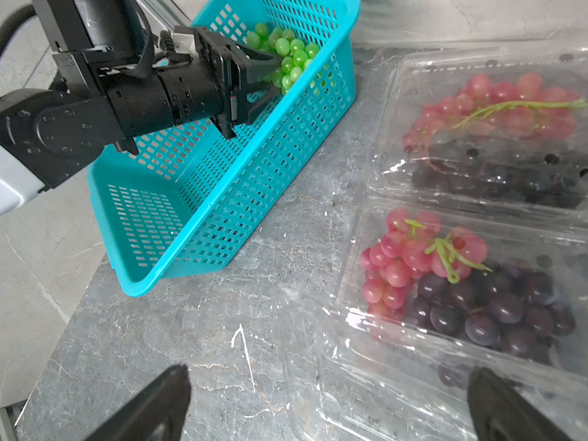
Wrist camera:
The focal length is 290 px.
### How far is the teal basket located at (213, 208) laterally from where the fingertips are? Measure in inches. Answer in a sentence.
The side-to-side move that centers the gripper on the teal basket located at (213, 208) is 4.7 in left.

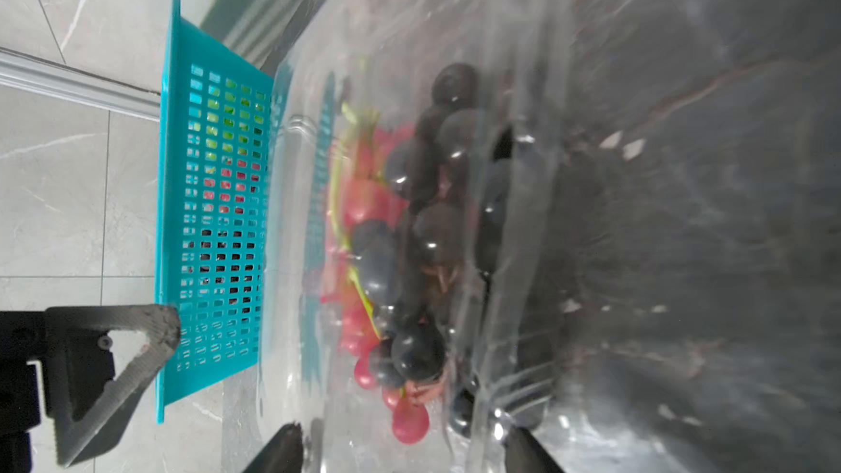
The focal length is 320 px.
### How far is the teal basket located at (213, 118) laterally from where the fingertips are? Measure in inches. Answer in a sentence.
The side-to-side move that centers the gripper on the teal basket located at (213, 118) is 6.9 in left.

